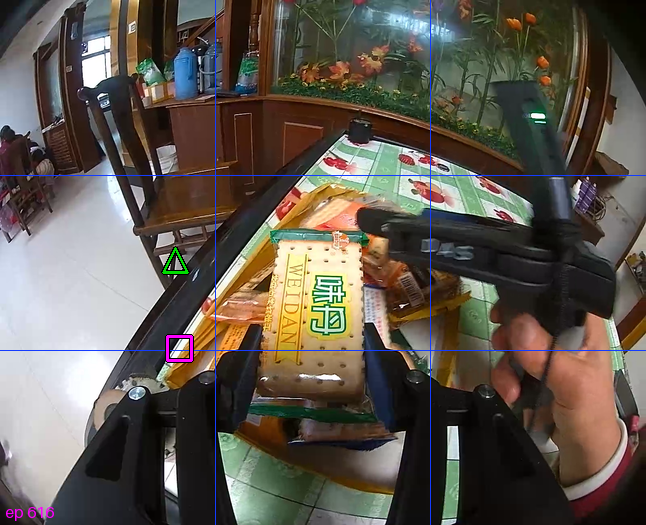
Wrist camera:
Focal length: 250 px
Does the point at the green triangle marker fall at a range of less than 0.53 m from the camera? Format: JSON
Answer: {"estimate": false}
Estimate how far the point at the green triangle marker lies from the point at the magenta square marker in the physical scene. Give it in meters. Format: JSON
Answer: {"estimate_m": 1.025}
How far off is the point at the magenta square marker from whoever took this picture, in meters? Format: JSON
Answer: {"estimate_m": 0.178}
